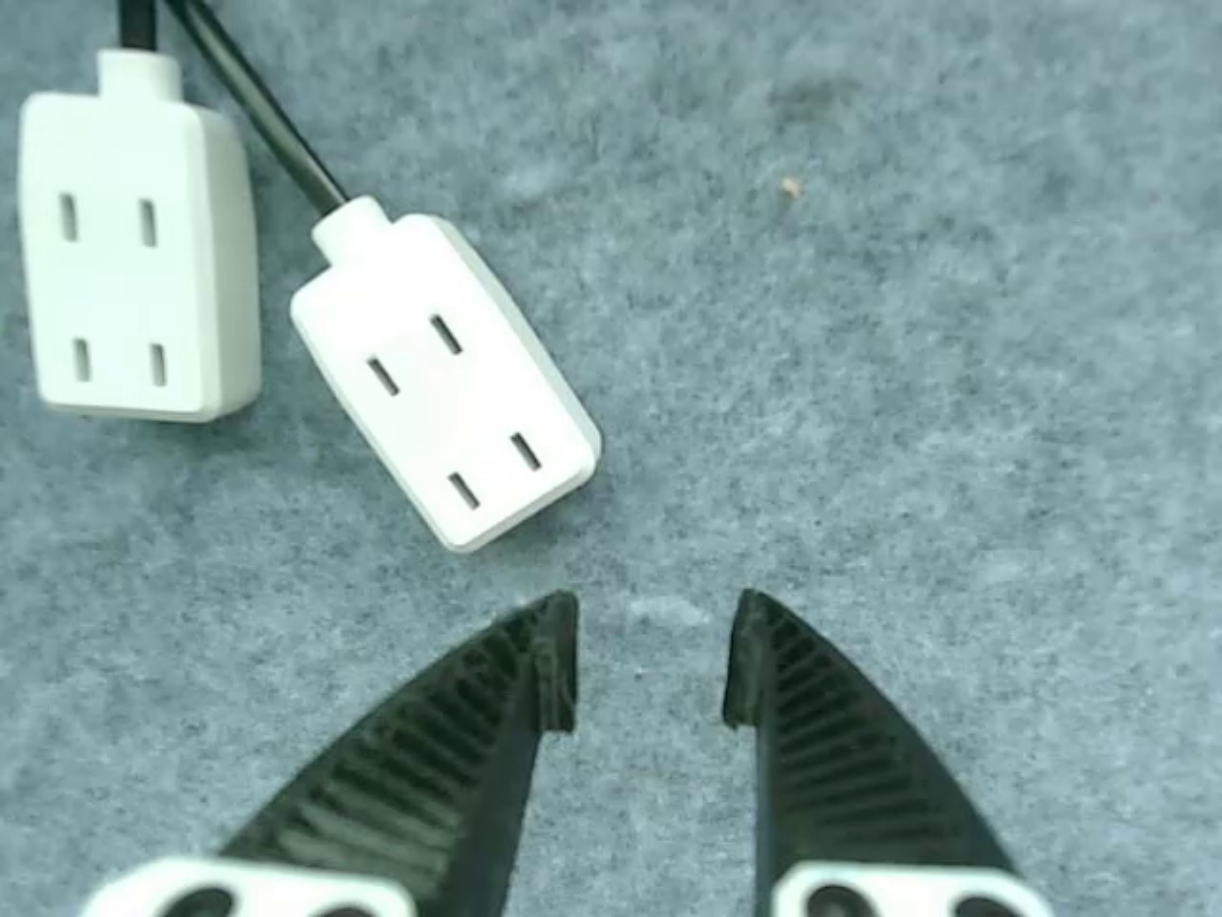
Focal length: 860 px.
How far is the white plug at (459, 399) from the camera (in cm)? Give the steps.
Real size ≈ 5.6 cm
Opposite edges: (335, 213), (534, 512)
Size in pixels = √((534 − 335)² + (512 − 213)²) = 359 px
Depth = focal length × real size ÷ size in pixels = 860 × 5.6 ÷ 359 = 13.4 cm
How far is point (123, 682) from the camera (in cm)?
17.2
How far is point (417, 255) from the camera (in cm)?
13.0
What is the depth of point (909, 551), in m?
0.155
